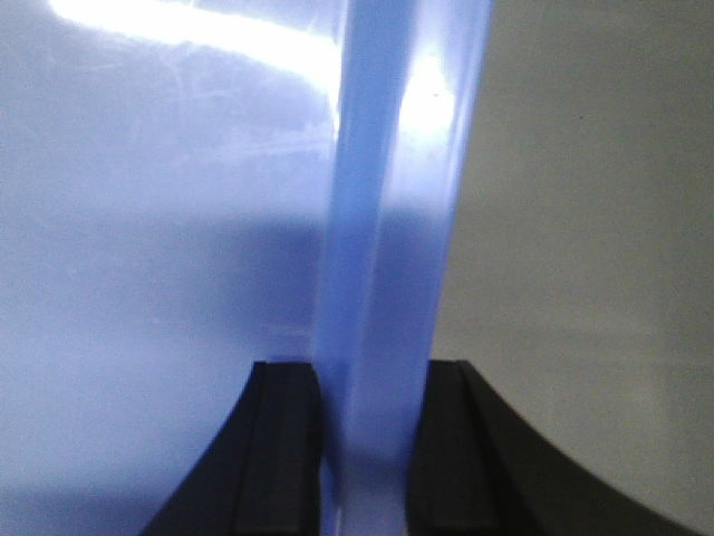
Question: How far is the blue tray at pixel (157, 223) from where the picture was taken?
Answer: ~14.0 cm

Question: What's the depth of the point at (307, 436) in this frame?
Answer: ~8.7 cm

Question: How far away from the viewer does the point at (484, 401) sit?
Answer: ~9.2 cm

Question: Tell me how far into the scene the point at (78, 442) sits, measured from the camera.
Answer: ~14.8 cm

Question: Does the camera see the point at (435, 47) from a shorter distance than the point at (78, 468)? Return a boolean.
Answer: true

